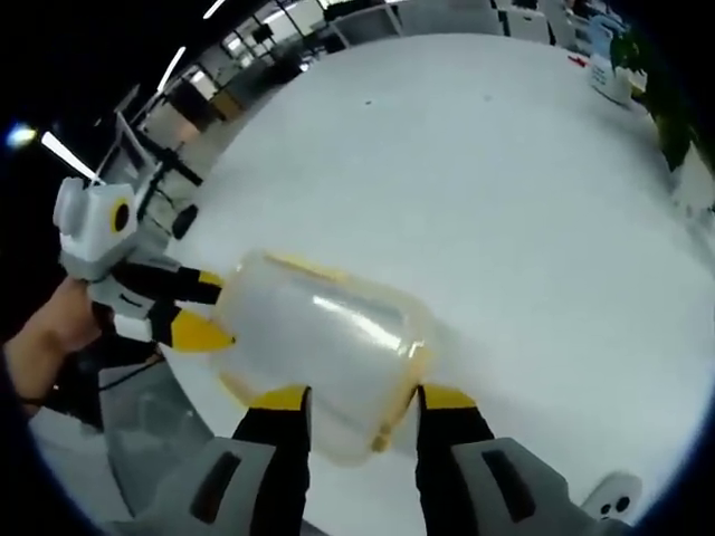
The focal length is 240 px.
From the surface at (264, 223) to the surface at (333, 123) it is twenty-three centimetres.
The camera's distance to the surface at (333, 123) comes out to thirty-seven centimetres.
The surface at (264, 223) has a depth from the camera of thirty-two centimetres.
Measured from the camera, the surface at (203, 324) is fourteen centimetres away.
